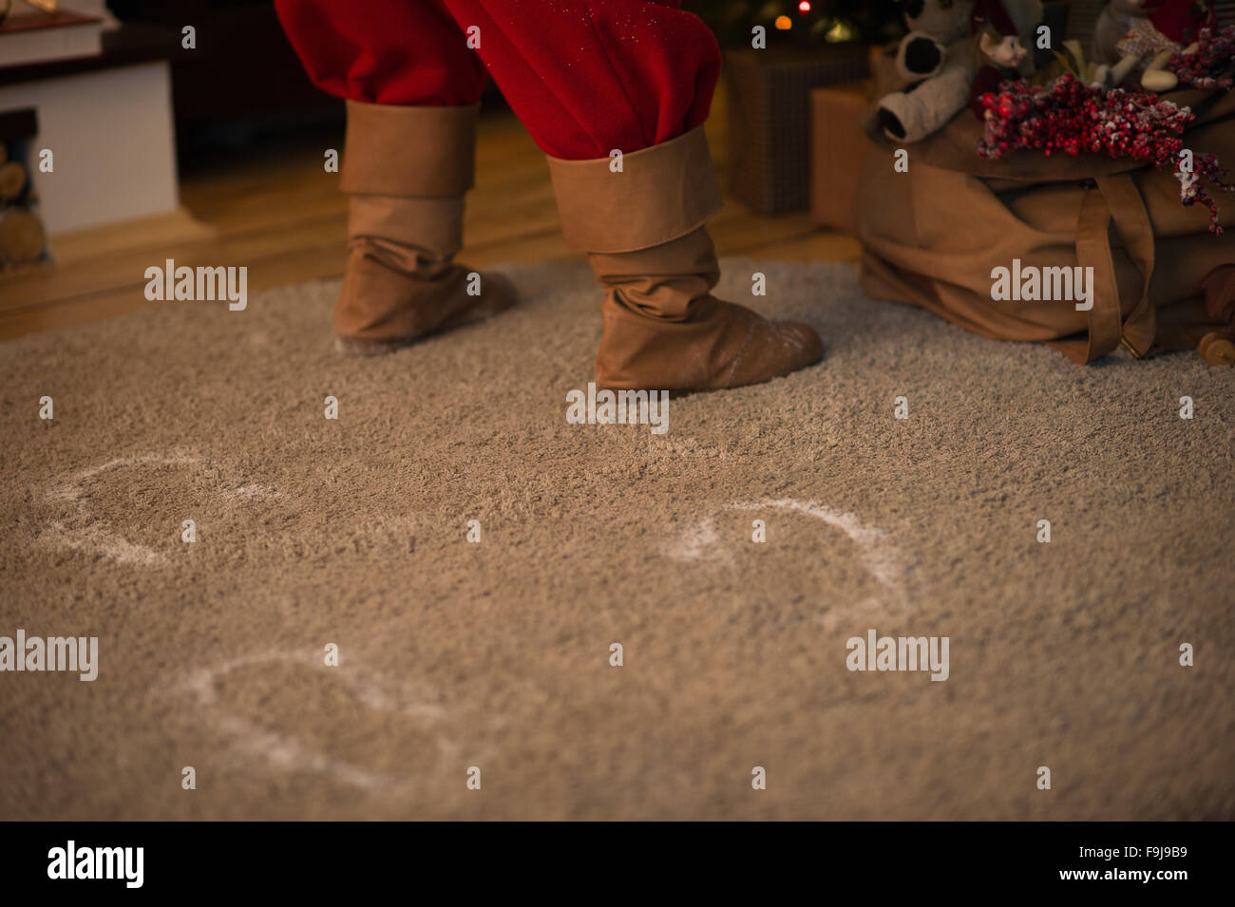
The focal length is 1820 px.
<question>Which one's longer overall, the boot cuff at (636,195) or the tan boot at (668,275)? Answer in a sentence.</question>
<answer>bigger is the tan boot</answer>
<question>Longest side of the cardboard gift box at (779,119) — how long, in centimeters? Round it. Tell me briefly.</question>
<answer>About 29 cm, I think.</answer>
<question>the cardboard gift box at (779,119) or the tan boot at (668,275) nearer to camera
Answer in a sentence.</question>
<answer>It's the tan boot.</answer>
